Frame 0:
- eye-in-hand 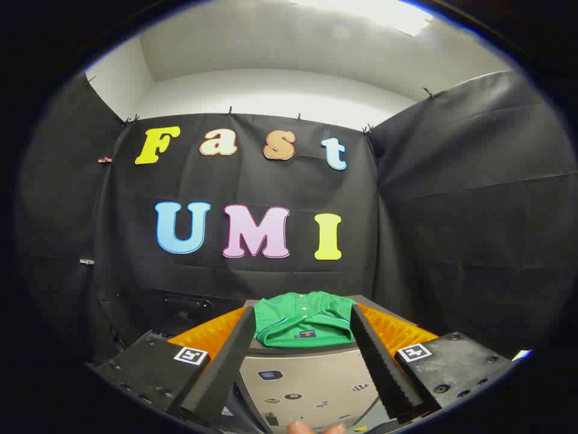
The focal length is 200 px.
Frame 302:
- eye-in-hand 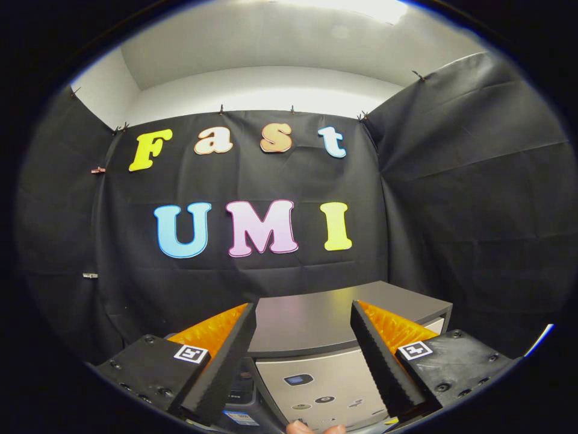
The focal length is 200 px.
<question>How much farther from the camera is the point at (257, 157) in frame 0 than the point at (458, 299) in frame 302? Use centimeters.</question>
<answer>63.2 centimeters.</answer>
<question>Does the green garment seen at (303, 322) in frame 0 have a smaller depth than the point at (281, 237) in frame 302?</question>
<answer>Yes.</answer>
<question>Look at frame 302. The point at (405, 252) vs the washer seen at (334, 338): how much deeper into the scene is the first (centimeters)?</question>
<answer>66.2 centimeters.</answer>
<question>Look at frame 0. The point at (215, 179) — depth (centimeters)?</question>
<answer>106.5 centimeters.</answer>
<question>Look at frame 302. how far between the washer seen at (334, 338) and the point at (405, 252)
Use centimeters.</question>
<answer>86.3 centimeters.</answer>
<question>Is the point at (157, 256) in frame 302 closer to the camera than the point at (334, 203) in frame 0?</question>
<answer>Yes.</answer>
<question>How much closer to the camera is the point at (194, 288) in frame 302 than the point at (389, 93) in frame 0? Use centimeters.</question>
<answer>89.3 centimeters.</answer>
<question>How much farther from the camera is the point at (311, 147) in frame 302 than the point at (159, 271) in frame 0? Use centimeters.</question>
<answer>31.5 centimeters.</answer>
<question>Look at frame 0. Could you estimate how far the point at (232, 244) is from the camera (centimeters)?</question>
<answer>100.3 centimeters.</answer>
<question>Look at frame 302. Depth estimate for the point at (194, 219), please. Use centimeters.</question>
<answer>94.9 centimeters.</answer>
